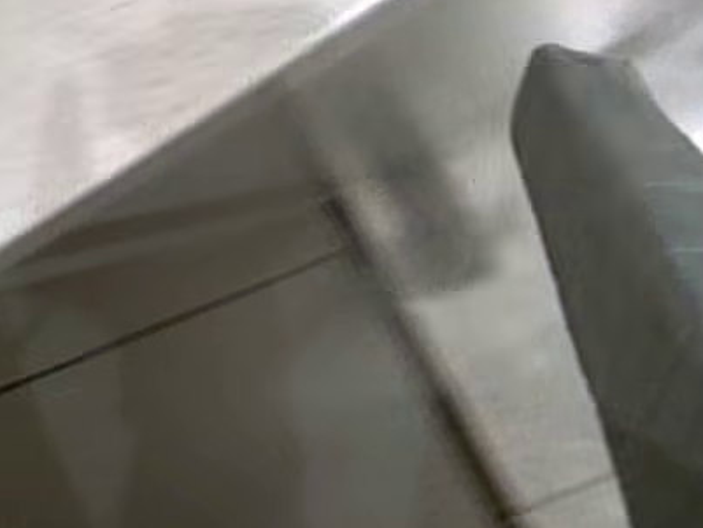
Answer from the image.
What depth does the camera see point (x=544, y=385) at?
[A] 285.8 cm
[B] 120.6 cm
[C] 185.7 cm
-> [B] 120.6 cm
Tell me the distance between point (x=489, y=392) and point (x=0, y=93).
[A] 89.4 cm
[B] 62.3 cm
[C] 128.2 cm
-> [A] 89.4 cm
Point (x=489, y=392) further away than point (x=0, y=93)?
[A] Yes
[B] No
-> [A] Yes
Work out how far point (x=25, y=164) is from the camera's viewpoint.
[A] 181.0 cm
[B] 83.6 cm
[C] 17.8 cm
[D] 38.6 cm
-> [D] 38.6 cm
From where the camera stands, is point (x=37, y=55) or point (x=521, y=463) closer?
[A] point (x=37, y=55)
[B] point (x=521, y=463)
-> [A] point (x=37, y=55)
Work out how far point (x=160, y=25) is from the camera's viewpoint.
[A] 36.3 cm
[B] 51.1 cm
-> [A] 36.3 cm
